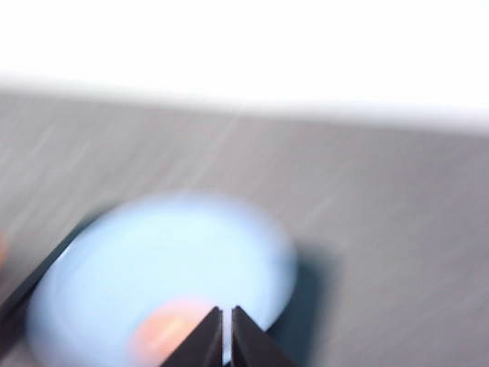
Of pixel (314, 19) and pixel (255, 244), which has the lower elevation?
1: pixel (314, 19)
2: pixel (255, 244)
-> 2
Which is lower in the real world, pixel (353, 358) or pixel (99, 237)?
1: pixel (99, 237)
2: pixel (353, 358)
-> 2
